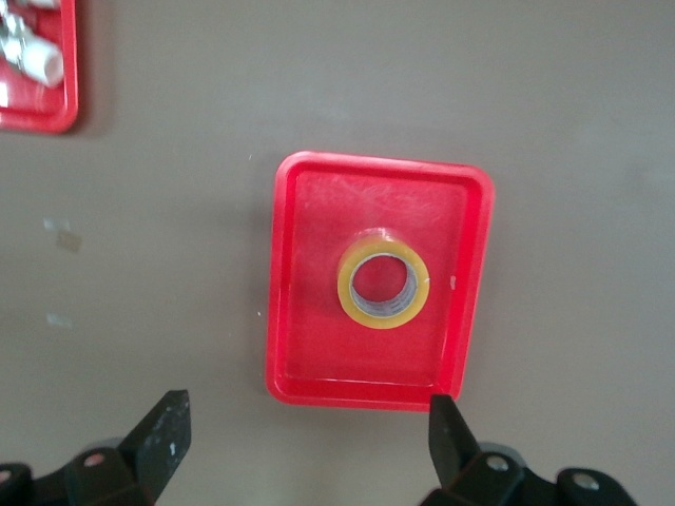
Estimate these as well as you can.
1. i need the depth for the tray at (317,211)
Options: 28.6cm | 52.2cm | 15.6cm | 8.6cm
52.2cm
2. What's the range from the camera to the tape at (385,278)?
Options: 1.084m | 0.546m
0.546m
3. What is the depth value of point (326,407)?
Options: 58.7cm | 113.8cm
58.7cm
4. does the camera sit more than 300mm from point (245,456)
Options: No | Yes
Yes
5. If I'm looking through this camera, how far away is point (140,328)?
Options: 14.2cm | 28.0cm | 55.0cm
55.0cm
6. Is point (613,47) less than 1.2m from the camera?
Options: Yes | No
Yes
